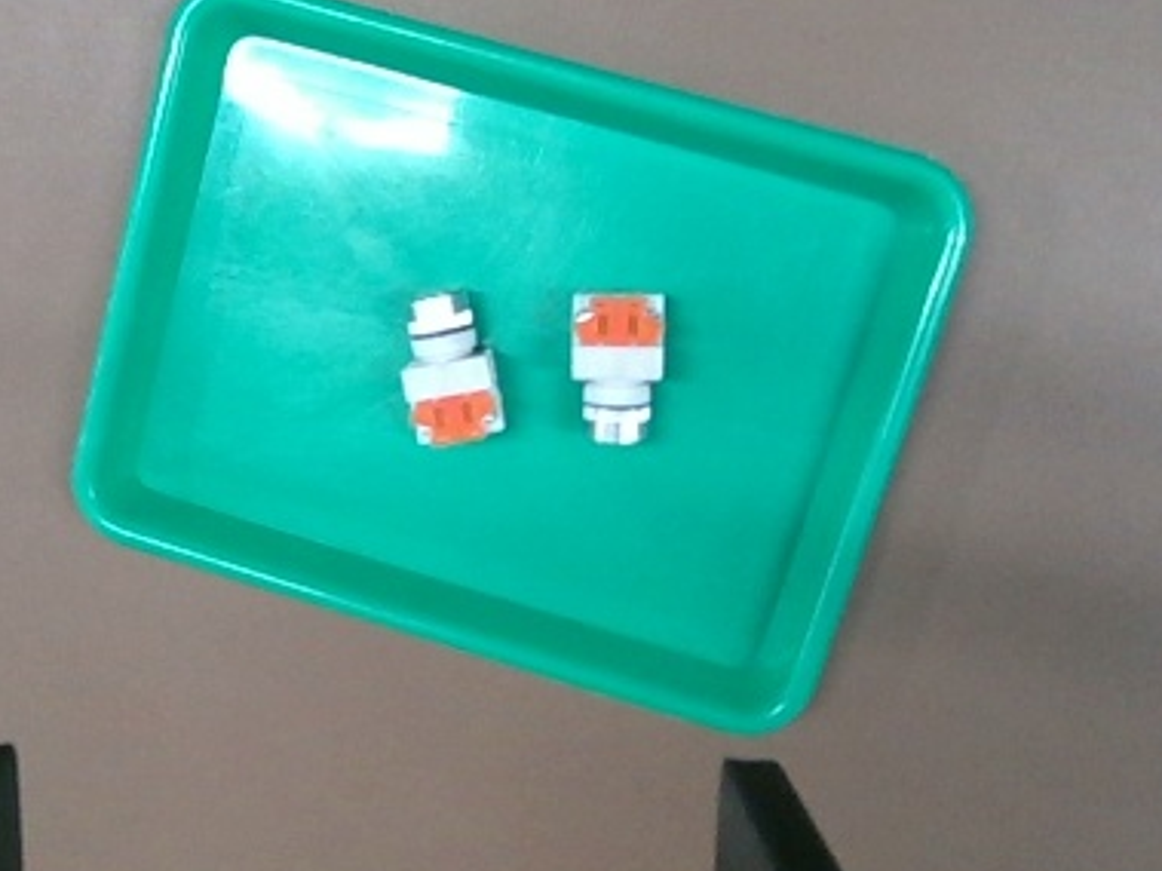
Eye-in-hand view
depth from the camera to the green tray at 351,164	520 mm
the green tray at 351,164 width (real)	337 mm
